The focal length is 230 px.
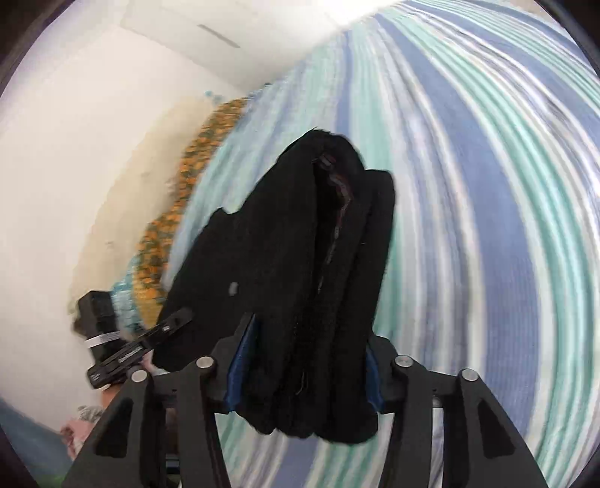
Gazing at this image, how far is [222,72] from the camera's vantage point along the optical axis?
171.8 centimetres

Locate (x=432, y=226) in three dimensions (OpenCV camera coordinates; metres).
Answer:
(0.132, -0.032, 0.210)

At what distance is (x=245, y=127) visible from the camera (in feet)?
3.491

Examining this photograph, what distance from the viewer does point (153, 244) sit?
2.825 ft

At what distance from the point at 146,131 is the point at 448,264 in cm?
184.4

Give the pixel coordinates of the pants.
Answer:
(300,244)

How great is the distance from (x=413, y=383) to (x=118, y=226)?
1.362 m

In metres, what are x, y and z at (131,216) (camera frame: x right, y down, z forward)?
(-0.930, -0.222, 0.983)

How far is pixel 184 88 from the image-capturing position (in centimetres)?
145.2

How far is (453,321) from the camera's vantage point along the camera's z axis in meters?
0.164

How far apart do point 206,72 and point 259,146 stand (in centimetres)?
193.8

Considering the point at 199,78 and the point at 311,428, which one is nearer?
the point at 311,428

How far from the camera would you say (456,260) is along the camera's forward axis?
0.593 ft

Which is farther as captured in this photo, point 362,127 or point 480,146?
point 362,127

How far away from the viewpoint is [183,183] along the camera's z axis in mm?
1085

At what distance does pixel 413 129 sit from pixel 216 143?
43.52 inches

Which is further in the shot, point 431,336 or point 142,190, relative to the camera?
point 142,190

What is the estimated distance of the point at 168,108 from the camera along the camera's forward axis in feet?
4.053
